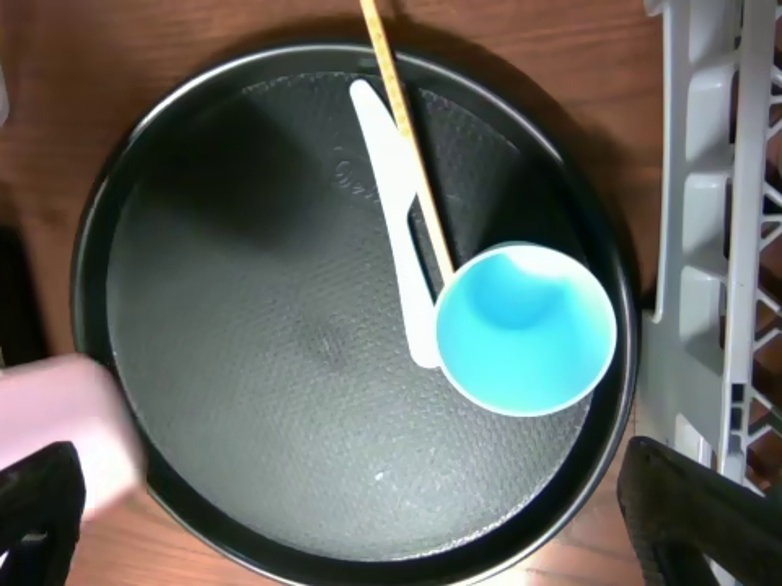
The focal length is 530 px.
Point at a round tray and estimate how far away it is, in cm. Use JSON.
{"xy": [334, 469], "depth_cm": 36.4}
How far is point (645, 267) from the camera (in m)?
0.288
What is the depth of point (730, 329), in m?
0.195
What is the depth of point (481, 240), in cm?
30.5
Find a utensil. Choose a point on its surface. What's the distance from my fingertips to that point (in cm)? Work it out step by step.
Where the fingertips would meet: pixel (349, 484), depth ≈ 9.5 cm
Utensil: pixel (390, 153), depth ≈ 29.9 cm
Ahead = object depth - fingertip depth = 29.9 - 9.5 = 20.4 cm
Right of the fingertips ≈ 2.3 cm
Down from the fingertips ≈ -11.2 cm
Total distance = sqrt(ahead^2 + right^2 + down^2) = sqrt(20.4^2 + 2.3^2 + (-11.2)^2) = 23.4 cm
